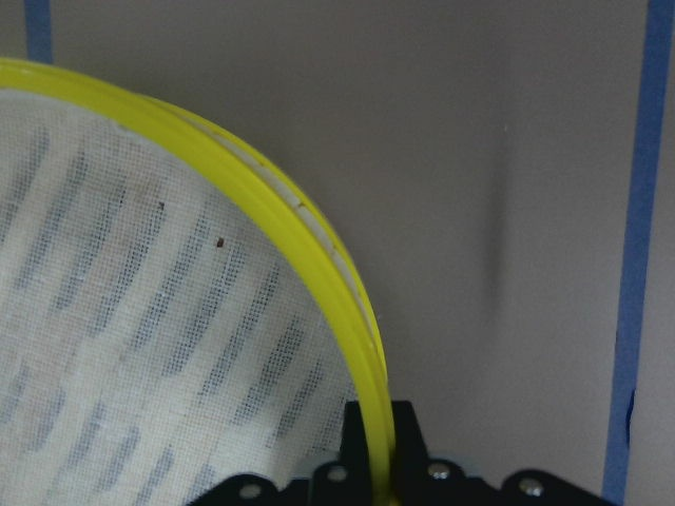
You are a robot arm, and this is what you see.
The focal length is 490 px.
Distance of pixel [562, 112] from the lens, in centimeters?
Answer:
roughly 18.2 centimeters
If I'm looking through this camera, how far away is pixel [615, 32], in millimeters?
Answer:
roughly 177 millimeters
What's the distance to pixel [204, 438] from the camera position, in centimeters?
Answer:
roughly 16.4 centimeters
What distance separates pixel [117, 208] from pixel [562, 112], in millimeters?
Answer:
roughly 160 millimeters
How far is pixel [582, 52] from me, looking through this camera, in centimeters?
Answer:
roughly 17.8 centimeters
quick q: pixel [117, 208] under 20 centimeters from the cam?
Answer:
yep
